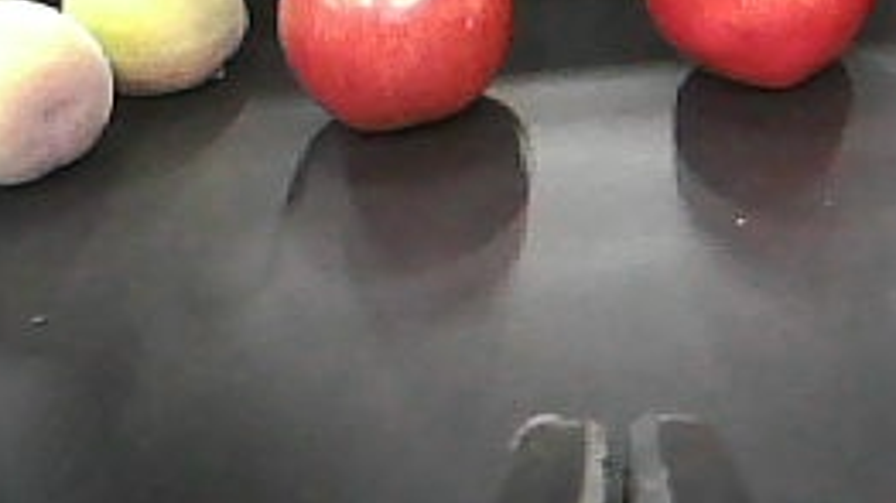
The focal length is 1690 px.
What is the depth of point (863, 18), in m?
0.730
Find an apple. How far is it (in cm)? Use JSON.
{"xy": [398, 8], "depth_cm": 68.8}
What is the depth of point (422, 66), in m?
0.696
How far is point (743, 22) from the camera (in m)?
0.694
